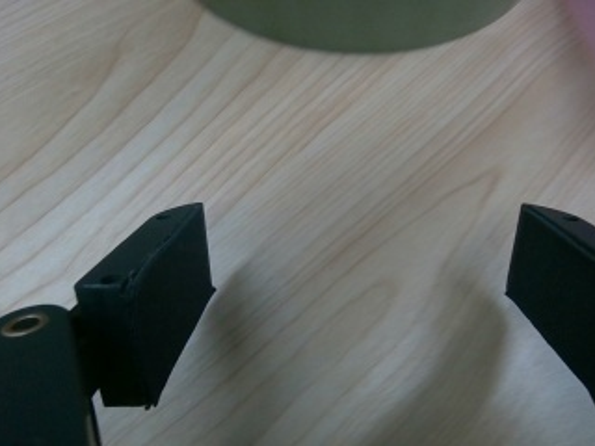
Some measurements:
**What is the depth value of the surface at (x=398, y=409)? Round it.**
4 inches

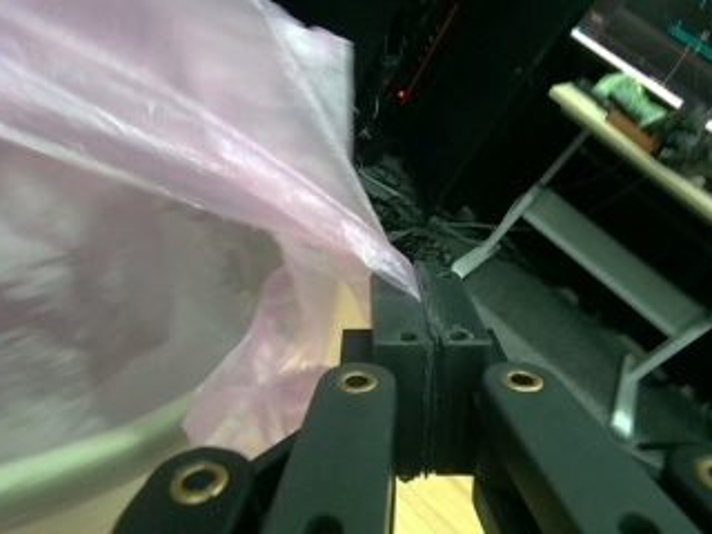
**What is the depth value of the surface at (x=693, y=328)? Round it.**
64 inches

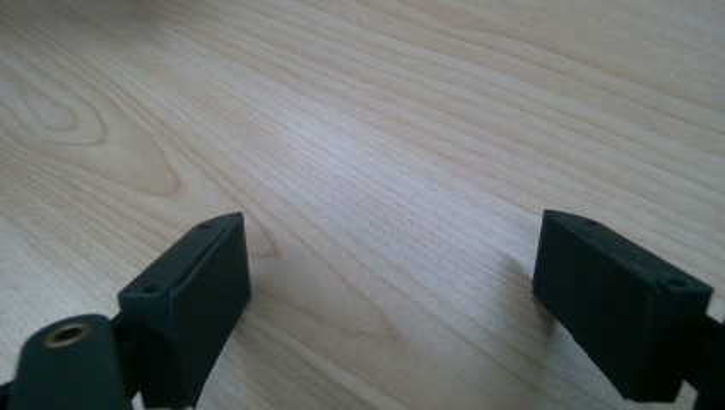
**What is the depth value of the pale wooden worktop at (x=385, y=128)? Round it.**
5 inches

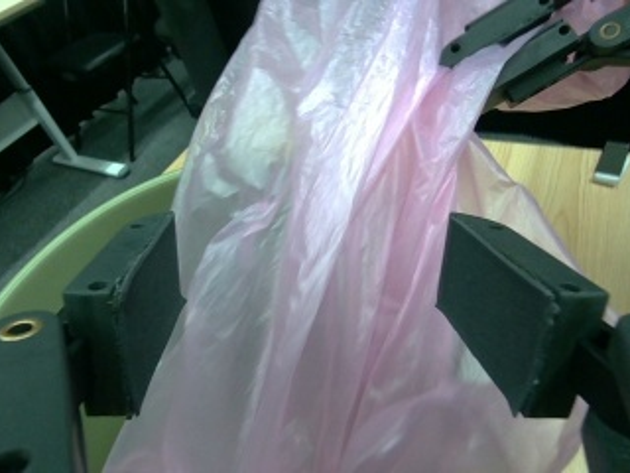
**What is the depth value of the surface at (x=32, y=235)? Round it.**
64 inches

